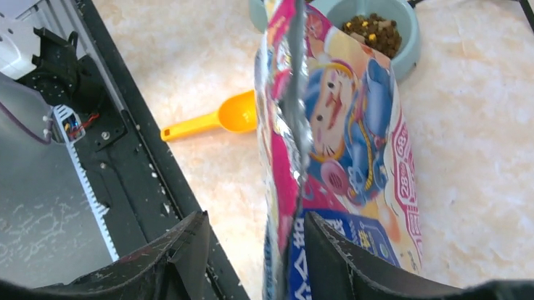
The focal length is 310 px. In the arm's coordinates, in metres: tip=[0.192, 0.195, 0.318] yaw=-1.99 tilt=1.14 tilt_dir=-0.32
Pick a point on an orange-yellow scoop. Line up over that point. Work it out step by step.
Orange-yellow scoop: pixel (233, 118)
Where the gripper would land: (303, 245)
Offset right in the image ≈ -0.097 m
Offset up in the image ≈ 0.188 m
Image right, in the arm's axes = (cos(yaw), sin(yaw)) = (cos(-1.99), sin(-1.99)) = (-0.407, -0.913)
Image up, in the arm's axes = (-sin(yaw), cos(yaw)) = (0.913, -0.407)
Move = offset right * image right + offset up * image up = -0.097 * (-0.407, -0.913) + 0.188 * (0.913, -0.407) = (0.211, 0.012) m
New position = tip + move = (0.192, 0.195) + (0.211, 0.012) = (0.403, 0.207) m
Length of the move = sqrt(0.211^2 + 0.012^2) = 0.211 m
Lined up before the move (within 0.02 m)? 0.211 >= 0.02, so no
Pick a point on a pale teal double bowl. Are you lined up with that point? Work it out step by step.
Pale teal double bowl: pixel (402, 15)
Where the gripper would land: (303, 245)
Offset right in the image ≈ 0.153 m
Offset up in the image ≈ 0.312 m
Image right, in the arm's axes = (cos(yaw), sin(yaw)) = (cos(-1.99), sin(-1.99)) = (-0.407, -0.913)
Image up, in the arm's axes = (-sin(yaw), cos(yaw)) = (0.913, -0.407)
Move = offset right * image right + offset up * image up = 0.153 * (-0.407, -0.913) + 0.312 * (0.913, -0.407) = (0.223, -0.267) m
New position = tip + move = (0.192, 0.195) + (0.223, -0.267) = (0.415, -0.072) m
Length of the move = sqrt(0.223^2 + (-0.267)^2) = 0.348 m
Lined up (within 0.02 m)? 0.348 >= 0.02, so no
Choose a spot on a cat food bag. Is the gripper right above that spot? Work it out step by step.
Cat food bag: pixel (334, 140)
Where the gripper would land: (303, 245)
Offset right in the image ≈ 0.042 m
Offset up in the image ≈ 0.069 m
Image right, in the arm's axes = (cos(yaw), sin(yaw)) = (cos(-1.99), sin(-1.99)) = (-0.407, -0.913)
Image up, in the arm's axes = (-sin(yaw), cos(yaw)) = (0.913, -0.407)
Move = offset right * image right + offset up * image up = 0.042 * (-0.407, -0.913) + 0.069 * (0.913, -0.407) = (0.046, -0.066) m
New position = tip + move = (0.192, 0.195) + (0.046, -0.066) = (0.238, 0.129) m
Length of the move = sqrt(0.046^2 + (-0.066)^2) = 0.080 m
Lined up (within 0.02 m)? 0.080 >= 0.02, so no
